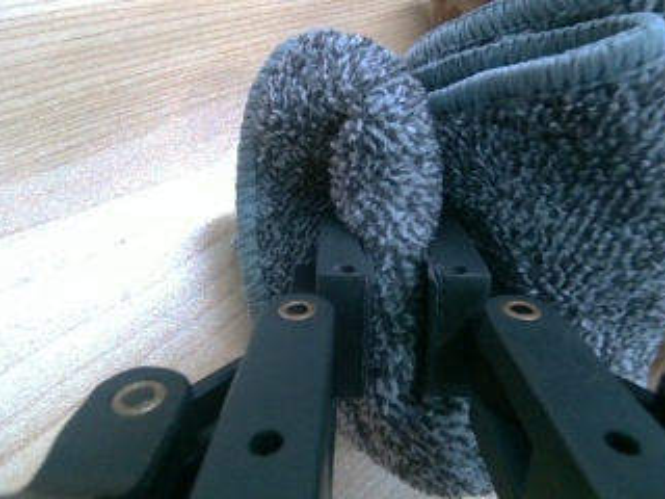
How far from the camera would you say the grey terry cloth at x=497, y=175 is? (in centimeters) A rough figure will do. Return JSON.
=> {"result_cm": 9}
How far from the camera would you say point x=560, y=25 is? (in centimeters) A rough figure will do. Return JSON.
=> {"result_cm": 8}
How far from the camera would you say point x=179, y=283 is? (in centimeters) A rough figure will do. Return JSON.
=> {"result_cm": 12}
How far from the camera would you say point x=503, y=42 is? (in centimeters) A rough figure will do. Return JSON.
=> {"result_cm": 8}
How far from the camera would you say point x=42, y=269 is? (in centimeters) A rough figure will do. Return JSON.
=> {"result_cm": 11}
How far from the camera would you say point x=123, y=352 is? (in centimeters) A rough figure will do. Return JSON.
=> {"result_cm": 11}
